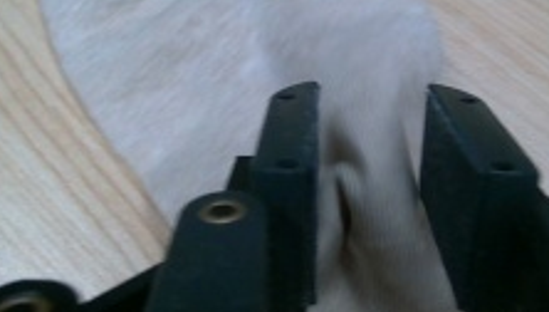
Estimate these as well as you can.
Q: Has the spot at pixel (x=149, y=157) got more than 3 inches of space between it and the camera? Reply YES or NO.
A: YES
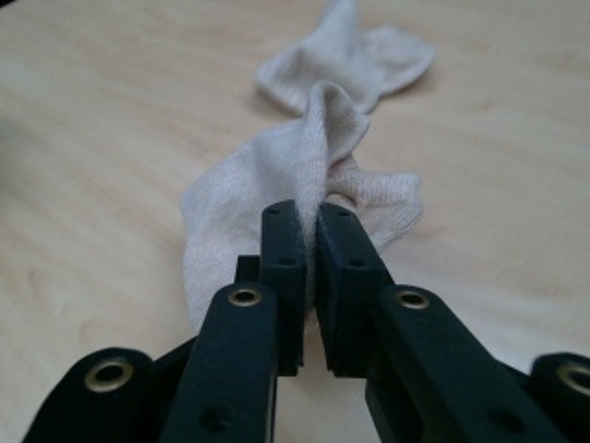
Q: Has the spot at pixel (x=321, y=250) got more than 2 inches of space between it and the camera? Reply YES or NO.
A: YES
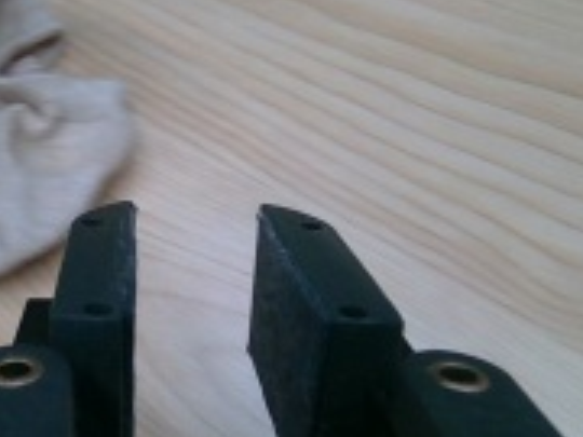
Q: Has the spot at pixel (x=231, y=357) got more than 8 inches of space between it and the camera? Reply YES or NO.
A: NO
